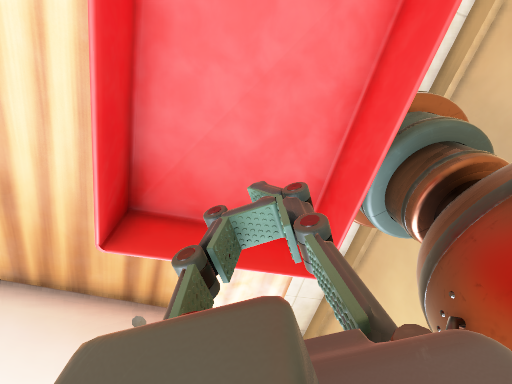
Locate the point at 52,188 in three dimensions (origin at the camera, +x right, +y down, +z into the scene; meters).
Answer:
(-0.273, -0.005, 0.335)

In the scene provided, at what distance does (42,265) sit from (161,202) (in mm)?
227

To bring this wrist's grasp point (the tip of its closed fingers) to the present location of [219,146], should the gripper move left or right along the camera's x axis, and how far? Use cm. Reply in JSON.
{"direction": "left", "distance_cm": 5.0}

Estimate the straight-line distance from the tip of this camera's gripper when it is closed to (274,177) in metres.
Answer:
0.18

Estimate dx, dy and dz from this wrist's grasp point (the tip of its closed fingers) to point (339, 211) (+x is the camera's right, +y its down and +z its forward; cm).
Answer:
(10.2, 1.6, 14.2)

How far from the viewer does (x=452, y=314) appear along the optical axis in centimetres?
27.4

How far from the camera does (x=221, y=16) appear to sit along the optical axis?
10.25 inches

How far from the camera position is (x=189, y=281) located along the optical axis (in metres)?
0.10

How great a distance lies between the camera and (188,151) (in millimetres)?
321

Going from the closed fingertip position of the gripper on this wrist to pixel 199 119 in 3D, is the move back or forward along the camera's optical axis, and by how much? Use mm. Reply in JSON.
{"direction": "forward", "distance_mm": 133}

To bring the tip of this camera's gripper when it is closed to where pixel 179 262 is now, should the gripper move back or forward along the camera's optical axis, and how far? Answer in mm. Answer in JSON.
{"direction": "back", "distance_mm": 57}

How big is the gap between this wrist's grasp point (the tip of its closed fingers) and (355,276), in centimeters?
9.3

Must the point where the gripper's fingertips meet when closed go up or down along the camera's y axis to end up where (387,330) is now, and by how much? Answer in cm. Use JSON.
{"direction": "down", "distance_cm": 2.9}

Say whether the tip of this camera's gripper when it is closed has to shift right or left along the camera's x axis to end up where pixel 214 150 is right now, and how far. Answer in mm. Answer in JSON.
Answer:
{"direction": "left", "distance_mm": 57}

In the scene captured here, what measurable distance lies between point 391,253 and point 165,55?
116.2cm

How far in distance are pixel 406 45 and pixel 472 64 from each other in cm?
95.3

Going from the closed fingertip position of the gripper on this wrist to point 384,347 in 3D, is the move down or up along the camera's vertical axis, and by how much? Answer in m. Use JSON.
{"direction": "down", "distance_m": 0.018}

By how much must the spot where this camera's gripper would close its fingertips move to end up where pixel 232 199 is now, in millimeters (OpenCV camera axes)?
(-37, 2, 186)

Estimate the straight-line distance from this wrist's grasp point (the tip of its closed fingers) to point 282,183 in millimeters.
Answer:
186

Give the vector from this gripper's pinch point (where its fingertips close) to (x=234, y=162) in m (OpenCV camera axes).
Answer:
(-0.032, -0.048, 0.161)
